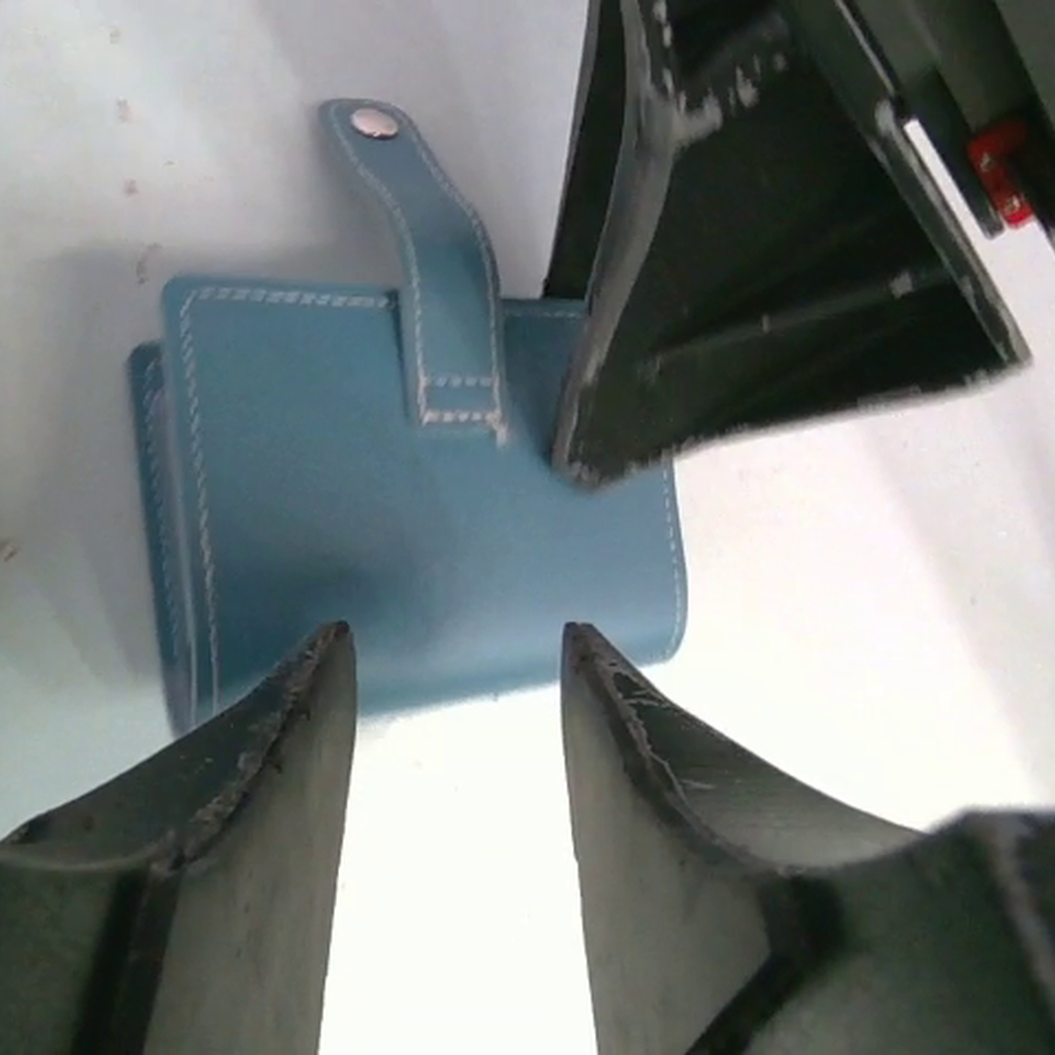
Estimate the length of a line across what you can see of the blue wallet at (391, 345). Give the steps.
Real size ≈ 12.1 cm
Endpoints: (364, 102), (432, 701)
Size in pixels = √((432 − 364)² + (701 − 102)²) = 603 px
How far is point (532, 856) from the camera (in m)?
0.199
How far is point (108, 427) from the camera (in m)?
0.170
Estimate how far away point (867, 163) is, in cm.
12.7
